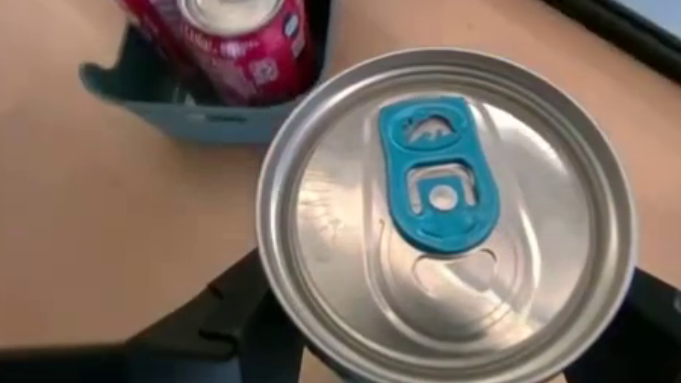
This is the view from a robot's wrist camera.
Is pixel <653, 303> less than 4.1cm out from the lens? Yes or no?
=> no
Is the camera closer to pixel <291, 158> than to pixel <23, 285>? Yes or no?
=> yes
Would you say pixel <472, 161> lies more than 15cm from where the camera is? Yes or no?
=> no
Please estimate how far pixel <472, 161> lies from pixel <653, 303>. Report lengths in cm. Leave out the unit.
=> 3.4
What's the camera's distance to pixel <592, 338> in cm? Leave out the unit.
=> 6.6
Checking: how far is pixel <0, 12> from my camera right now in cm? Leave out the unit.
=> 42.0
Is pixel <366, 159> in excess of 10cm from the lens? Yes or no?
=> no
